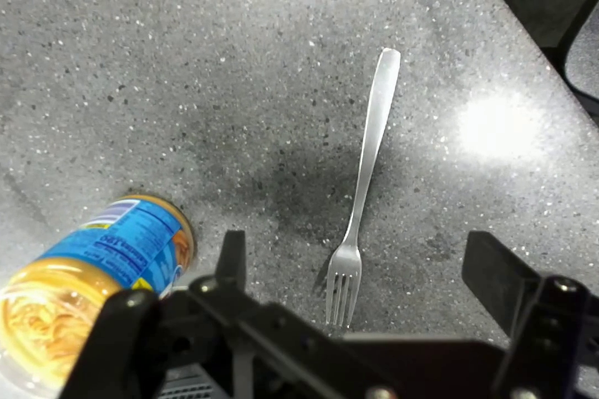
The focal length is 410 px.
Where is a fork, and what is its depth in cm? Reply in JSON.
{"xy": [370, 147], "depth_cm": 26.9}
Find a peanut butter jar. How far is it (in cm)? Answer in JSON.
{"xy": [123, 244], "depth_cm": 24.0}
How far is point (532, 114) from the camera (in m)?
0.249
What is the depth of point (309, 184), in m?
0.284
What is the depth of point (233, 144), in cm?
28.2
